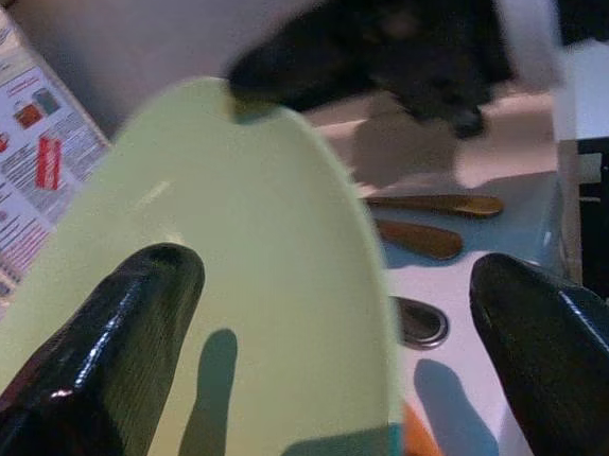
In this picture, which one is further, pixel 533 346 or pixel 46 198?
pixel 46 198

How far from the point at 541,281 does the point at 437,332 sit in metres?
0.101

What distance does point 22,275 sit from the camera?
33.4cm

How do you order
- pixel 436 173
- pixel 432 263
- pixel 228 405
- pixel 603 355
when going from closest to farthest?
pixel 603 355 → pixel 228 405 → pixel 432 263 → pixel 436 173

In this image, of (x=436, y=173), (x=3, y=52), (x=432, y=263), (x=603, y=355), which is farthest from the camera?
(x=3, y=52)

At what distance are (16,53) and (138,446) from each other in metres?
0.368

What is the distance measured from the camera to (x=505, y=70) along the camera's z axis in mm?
126

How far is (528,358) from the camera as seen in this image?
0.255ft

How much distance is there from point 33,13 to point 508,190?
38.7 cm

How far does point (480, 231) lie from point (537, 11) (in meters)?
0.122

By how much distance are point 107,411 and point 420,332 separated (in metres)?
0.140

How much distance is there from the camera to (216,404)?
126 mm

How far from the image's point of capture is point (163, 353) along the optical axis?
82mm

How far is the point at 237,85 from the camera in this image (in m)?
0.150

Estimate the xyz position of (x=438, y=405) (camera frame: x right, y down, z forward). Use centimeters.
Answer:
(4.8, 6.3, 15.2)

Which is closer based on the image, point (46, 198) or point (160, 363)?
point (160, 363)

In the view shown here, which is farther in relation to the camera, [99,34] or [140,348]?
[99,34]

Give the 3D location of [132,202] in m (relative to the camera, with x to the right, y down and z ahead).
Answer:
(-0.083, -0.012, 0.205)

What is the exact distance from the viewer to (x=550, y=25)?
0.109 metres

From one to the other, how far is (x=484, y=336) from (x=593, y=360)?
0.032 m

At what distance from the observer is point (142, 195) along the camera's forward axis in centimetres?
20.0

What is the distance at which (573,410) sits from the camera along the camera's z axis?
66 mm

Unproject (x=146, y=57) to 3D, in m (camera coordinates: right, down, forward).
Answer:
(-0.125, -0.134, 0.336)
